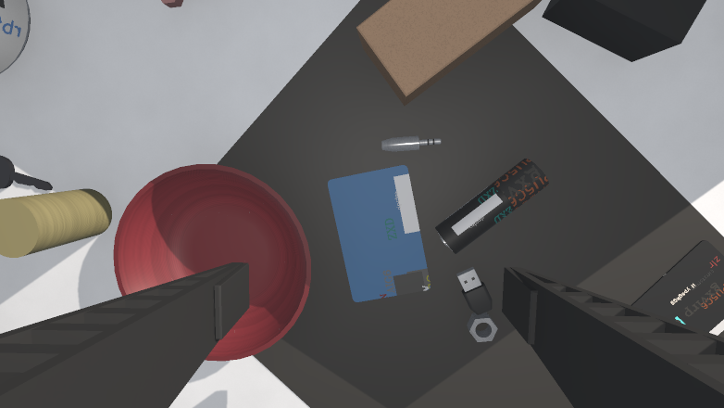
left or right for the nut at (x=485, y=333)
right
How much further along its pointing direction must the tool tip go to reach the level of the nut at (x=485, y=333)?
89mm
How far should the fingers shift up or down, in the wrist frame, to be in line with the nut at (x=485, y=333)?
down 67mm
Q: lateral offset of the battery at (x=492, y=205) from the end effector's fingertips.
right 68mm
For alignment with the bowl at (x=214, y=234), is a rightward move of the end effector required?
no
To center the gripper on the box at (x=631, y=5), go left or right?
right
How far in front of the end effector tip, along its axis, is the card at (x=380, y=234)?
94mm
